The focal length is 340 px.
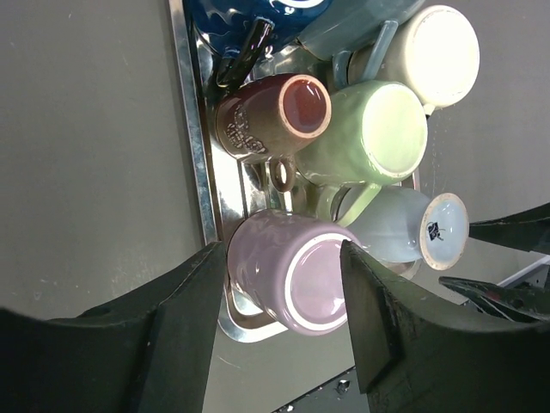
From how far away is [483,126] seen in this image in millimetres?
464

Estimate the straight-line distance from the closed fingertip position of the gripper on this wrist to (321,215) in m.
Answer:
0.17

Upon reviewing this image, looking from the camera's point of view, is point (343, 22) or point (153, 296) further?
point (343, 22)

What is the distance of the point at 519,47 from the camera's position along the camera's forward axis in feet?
1.63

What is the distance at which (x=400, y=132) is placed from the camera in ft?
0.85

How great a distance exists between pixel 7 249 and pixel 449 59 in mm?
362

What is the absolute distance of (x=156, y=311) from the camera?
7.5 cm

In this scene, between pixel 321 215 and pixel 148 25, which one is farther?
pixel 321 215

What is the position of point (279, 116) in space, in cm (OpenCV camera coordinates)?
(0.0, -5.7, 21.1)

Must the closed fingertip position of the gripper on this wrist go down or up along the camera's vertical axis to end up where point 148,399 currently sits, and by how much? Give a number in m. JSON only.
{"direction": "down", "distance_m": 0.023}

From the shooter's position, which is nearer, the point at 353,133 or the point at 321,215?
the point at 353,133

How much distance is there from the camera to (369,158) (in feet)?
0.81

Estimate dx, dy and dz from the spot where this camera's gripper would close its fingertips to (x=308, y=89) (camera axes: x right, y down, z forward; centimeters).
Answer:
(1.8, -9.6, 7.1)

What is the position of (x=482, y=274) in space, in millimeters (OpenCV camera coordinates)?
(296, 97, 484)

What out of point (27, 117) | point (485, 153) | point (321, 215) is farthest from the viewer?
point (485, 153)

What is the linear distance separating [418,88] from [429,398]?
26.5 centimetres

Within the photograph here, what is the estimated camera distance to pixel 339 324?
0.25 m

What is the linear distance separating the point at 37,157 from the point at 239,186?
14.6 cm

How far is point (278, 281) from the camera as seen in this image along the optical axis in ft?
0.73

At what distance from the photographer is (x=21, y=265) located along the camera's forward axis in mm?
222

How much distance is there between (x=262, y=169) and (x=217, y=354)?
169 mm

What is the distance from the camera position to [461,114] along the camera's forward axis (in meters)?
0.44

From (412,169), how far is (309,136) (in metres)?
0.10

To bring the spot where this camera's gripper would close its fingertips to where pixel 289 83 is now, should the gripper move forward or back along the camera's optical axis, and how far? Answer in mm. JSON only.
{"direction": "forward", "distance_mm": 63}

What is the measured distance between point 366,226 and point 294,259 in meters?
0.12

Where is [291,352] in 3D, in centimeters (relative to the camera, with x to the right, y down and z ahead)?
(1.2, 14.4, 33.2)

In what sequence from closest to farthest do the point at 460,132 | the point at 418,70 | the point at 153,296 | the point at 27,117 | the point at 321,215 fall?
the point at 153,296, the point at 27,117, the point at 418,70, the point at 321,215, the point at 460,132
